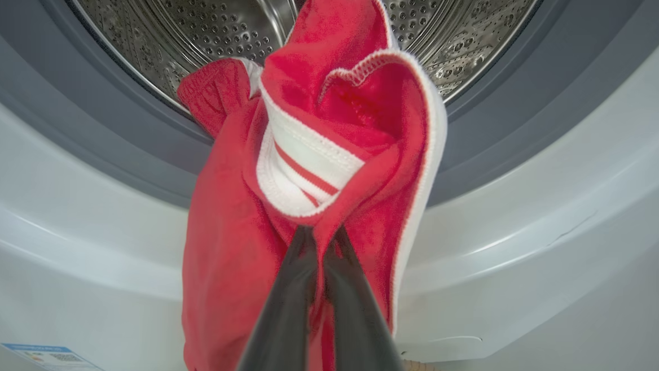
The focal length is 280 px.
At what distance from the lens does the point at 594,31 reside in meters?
0.146

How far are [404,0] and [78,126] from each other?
43.8 centimetres

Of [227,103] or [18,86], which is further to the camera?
[227,103]

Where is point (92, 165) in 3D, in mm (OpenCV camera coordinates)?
(-165, -14, 183)

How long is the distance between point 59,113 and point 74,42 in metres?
0.053

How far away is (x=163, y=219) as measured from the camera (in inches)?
8.29

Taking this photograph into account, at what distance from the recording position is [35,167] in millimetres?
174

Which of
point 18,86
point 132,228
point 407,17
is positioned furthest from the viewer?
point 407,17

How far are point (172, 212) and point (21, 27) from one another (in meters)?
0.139

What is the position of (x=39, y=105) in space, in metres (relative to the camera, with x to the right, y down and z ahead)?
(-0.177, -0.049, 0.157)

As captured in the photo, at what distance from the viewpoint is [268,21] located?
427mm

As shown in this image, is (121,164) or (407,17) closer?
(121,164)

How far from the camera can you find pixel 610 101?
0.160 meters

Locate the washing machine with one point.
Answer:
(71,252)

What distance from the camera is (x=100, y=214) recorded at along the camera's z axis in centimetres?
20.0

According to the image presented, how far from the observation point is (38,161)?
0.172 meters

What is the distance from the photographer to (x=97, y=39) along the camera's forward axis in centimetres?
19.7

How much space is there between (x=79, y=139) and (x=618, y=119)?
0.336 metres
